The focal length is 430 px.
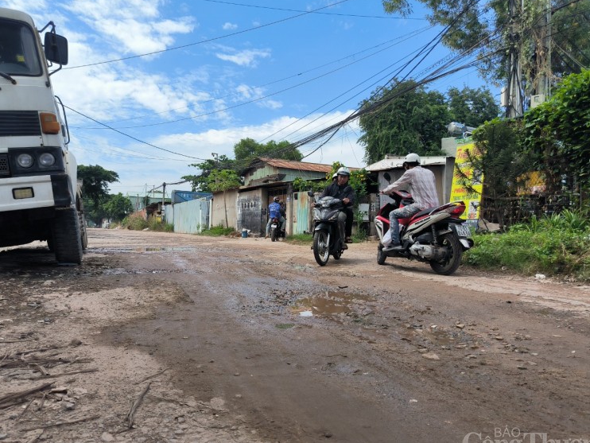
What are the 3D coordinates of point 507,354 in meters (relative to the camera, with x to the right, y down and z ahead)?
(1.37, 0.85, 2.73)

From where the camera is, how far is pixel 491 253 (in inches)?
254

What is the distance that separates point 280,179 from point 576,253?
21.8 m

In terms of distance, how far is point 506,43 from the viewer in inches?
503

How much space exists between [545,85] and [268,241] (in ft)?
32.8

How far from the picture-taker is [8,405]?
6.36 ft

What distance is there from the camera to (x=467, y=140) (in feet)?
42.1

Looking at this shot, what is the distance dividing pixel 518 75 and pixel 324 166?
20139mm

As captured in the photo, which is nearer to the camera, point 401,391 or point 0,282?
point 401,391

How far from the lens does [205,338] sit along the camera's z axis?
293cm

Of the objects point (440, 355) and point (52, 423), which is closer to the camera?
point (52, 423)

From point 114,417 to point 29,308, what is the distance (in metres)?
2.27

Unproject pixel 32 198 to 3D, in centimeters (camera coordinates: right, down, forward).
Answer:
(-276, -24, 453)

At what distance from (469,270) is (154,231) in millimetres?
30007

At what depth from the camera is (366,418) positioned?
6.20 feet

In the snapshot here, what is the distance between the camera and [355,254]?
8.83m

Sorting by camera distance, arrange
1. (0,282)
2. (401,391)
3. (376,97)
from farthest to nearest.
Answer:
1. (376,97)
2. (0,282)
3. (401,391)

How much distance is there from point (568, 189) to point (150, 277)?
7.20 meters

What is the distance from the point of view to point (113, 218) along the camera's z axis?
66.5 m

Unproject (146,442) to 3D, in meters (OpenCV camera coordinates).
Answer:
(-0.58, 0.87, 1.68)

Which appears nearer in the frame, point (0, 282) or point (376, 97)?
point (0, 282)

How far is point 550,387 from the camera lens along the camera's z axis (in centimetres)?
222

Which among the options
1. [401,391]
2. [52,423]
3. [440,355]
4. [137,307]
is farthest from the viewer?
[137,307]
